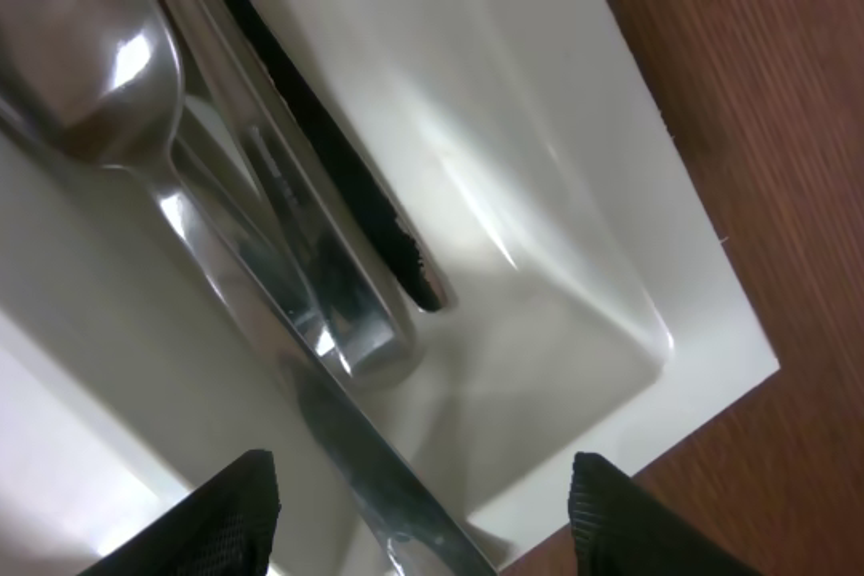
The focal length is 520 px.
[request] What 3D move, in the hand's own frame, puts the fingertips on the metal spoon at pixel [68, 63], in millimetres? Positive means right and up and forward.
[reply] [-66, 69, 33]
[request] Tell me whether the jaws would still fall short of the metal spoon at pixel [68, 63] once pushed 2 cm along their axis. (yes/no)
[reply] yes
